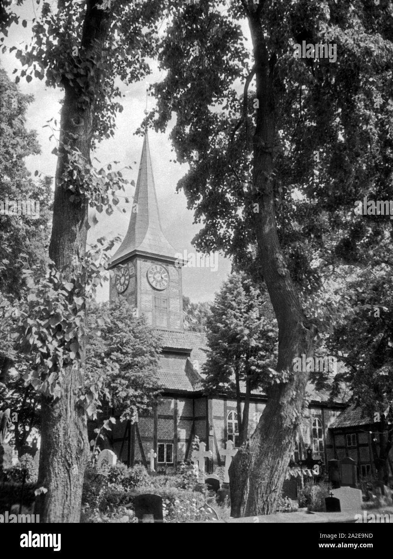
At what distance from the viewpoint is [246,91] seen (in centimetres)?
1149

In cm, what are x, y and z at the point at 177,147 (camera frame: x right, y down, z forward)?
(-43, -305, 1232)

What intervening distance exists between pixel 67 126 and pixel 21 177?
11887 mm

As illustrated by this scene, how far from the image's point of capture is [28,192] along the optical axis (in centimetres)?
1800

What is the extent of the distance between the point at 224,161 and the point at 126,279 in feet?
106

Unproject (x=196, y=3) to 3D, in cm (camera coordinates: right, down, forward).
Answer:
(0, -522, 1009)

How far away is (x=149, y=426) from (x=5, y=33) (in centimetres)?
2689

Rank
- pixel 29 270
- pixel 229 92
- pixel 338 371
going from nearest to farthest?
1. pixel 29 270
2. pixel 229 92
3. pixel 338 371

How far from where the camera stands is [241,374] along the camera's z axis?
27.9 meters

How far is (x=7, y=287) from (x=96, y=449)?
37.5 feet

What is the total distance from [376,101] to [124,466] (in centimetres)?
1287

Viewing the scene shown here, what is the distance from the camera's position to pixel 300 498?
17234 millimetres

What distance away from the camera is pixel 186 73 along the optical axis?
11.5 m

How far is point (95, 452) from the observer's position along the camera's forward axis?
6.66m

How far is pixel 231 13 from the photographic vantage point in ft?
37.5

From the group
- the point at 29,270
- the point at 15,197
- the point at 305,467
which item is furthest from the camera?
the point at 305,467

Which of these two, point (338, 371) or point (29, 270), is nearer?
point (29, 270)

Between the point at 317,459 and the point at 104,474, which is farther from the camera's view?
the point at 317,459

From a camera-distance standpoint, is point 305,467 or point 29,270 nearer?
point 29,270

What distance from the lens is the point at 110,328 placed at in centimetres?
2986

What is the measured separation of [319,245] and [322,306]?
4.08 metres

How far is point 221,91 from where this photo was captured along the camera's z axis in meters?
12.0

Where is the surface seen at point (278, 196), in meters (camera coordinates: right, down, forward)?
(1.60, -1.61, 10.42)
